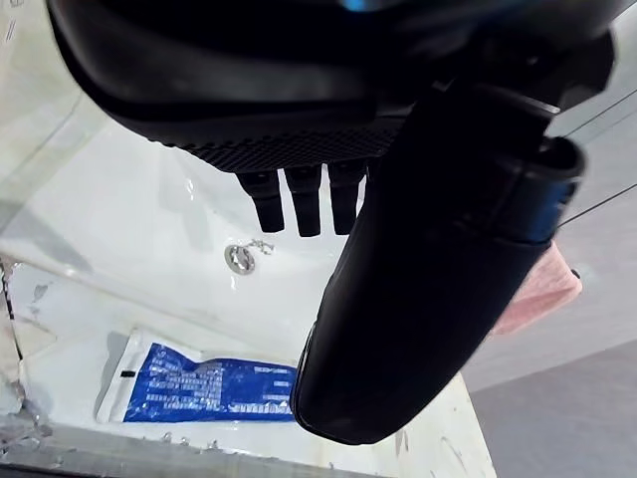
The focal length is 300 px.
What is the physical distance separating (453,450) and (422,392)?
1.544 ft

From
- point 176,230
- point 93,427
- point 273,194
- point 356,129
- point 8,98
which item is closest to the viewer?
point 356,129

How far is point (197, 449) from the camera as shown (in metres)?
0.19

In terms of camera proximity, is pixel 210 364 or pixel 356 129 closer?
pixel 356 129

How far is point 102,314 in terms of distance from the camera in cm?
19.0

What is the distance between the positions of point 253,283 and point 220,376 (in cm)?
27.5

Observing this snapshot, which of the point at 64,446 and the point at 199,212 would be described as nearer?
the point at 64,446

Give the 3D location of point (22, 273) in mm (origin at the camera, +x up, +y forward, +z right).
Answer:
(-12, 169, -177)

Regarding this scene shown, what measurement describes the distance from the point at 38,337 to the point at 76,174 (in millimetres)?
124

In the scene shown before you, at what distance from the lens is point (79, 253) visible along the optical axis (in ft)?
0.67

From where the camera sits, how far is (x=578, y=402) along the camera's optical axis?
1.10 m

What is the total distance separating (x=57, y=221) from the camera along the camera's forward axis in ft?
0.65

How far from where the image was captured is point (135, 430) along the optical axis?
0.572ft

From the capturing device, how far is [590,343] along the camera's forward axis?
40.78 inches

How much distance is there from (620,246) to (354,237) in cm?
107.5

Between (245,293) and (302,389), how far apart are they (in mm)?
417

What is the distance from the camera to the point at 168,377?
193 millimetres

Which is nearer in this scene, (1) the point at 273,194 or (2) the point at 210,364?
(1) the point at 273,194

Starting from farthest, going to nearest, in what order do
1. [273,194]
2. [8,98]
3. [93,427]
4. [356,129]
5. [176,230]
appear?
[176,230] > [8,98] > [93,427] > [273,194] > [356,129]

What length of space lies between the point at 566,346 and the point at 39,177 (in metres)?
1.41

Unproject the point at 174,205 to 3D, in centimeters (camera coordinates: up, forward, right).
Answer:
(6.5, 41.9, -22.0)

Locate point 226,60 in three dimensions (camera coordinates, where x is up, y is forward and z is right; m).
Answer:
(0.029, 0.046, -0.016)

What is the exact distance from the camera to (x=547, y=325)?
1.03 metres
